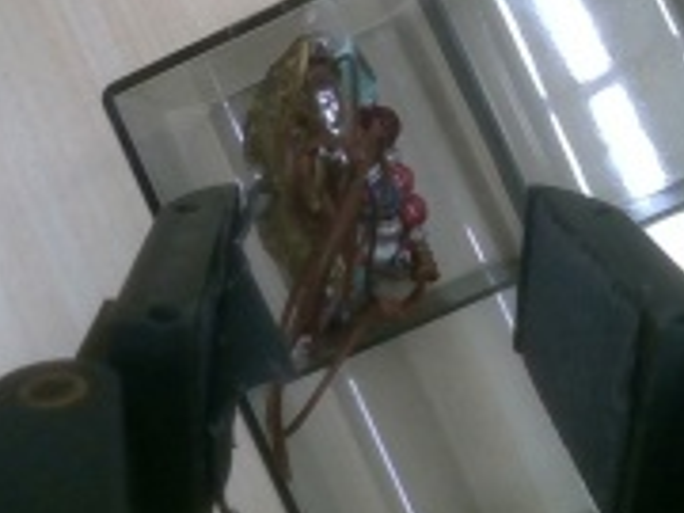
(1) In terms of distance from the camera, does the surface at (241, 36) exceed the surface at (397, 153)? Yes or no?
Solution: no
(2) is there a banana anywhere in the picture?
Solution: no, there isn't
(3) Next: the surface at (397, 150) or the surface at (317, 17), which is closer to the camera?
Solution: the surface at (317, 17)
(4) the depth at the box at (678, 81) (centimetres)?
Solution: ~17.6 centimetres
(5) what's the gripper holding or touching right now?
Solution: its jaws are open around a beaded bunch with brown cords, and it doesn't seem to have a firm grip on it yet.
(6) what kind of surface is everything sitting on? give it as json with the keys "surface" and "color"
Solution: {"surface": "flat, wood-look surface", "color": "pale beige"}
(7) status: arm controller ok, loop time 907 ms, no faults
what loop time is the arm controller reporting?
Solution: 907 ms
